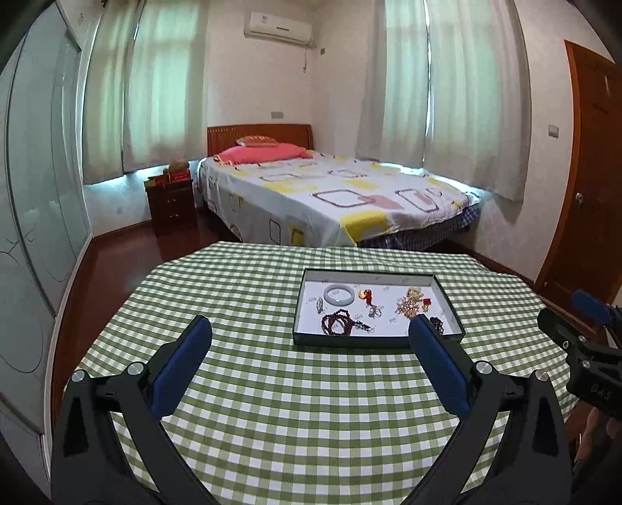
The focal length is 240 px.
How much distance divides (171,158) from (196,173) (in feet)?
1.070

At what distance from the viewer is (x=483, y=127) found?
1.232 metres

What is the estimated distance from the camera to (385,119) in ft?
6.203

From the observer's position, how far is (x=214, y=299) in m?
0.506

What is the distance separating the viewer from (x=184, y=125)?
1927 mm

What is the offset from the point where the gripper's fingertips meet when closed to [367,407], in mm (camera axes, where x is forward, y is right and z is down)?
(163, 84, 198)

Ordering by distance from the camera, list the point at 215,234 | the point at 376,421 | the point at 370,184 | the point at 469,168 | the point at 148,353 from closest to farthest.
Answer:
the point at 376,421
the point at 148,353
the point at 370,184
the point at 469,168
the point at 215,234

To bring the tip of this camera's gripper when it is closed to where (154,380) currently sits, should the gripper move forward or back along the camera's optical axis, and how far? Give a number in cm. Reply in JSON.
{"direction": "back", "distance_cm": 6.9}

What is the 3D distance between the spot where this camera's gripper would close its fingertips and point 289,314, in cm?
36.4

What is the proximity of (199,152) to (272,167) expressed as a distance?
3.177 feet

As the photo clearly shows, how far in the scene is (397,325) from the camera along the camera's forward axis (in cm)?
44.9

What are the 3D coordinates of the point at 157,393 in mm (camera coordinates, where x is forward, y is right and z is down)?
(59, -53, 49)

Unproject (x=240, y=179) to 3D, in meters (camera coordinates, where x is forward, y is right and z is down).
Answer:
(1.395, -0.438, -0.441)

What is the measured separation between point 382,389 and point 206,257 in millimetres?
605

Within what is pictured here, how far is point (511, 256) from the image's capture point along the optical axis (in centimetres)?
139.0

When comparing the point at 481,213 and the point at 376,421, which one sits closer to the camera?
the point at 376,421

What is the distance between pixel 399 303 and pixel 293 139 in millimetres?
2790

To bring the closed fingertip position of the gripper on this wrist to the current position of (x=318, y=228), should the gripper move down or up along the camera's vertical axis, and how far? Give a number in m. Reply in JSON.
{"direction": "up", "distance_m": 0.114}

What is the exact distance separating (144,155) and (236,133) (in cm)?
104.8

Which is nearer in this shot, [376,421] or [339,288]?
[376,421]

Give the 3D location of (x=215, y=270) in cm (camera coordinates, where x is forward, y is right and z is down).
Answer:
(61.2, -26.0, 5.2)

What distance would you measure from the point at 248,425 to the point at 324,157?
2559 millimetres

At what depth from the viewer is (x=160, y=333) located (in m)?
0.395

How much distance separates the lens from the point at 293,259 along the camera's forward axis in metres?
0.676

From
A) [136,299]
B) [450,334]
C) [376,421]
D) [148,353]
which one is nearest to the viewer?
[376,421]

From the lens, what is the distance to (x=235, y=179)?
57.23 inches

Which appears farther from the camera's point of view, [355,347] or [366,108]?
[366,108]
